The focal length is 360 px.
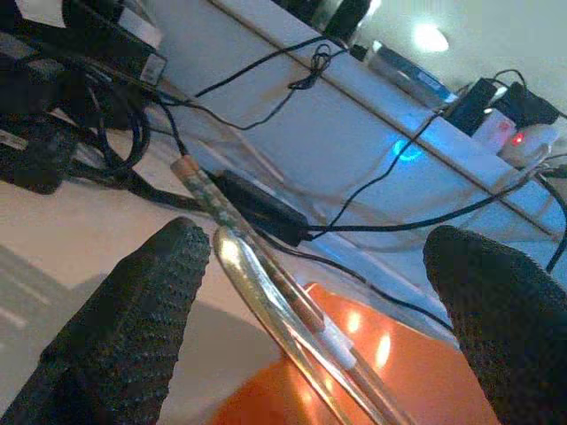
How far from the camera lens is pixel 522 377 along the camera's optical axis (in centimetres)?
6.3

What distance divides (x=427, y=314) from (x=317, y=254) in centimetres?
18.9

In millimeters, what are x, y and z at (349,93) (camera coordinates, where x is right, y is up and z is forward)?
(87, 160, 455)

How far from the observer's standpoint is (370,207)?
1.620 feet

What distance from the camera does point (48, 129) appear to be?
260mm

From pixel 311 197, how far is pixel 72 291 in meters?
0.352

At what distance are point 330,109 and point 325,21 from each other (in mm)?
128

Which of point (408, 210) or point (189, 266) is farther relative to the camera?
point (408, 210)

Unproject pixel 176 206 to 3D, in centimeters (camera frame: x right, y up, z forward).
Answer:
(-10.5, 1.1, 35.4)

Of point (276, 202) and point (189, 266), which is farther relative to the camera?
point (276, 202)

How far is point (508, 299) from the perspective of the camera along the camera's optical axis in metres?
0.069

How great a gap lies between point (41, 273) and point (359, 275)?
38.1cm

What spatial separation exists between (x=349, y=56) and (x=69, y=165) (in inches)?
13.41

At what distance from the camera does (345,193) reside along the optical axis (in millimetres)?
493

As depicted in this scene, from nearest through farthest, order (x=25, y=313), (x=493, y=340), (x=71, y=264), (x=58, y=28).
(x=493, y=340) < (x=25, y=313) < (x=71, y=264) < (x=58, y=28)

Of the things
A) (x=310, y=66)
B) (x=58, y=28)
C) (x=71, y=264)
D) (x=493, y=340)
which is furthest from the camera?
(x=310, y=66)

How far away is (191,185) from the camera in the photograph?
0.488 feet

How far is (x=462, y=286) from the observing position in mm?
81

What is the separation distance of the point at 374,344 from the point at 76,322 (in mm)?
175

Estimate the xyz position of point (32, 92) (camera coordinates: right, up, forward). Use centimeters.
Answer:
(-16.0, 8.1, 22.7)

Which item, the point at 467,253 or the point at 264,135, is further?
the point at 264,135

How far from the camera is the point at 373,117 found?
463mm

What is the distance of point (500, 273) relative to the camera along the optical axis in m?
0.074
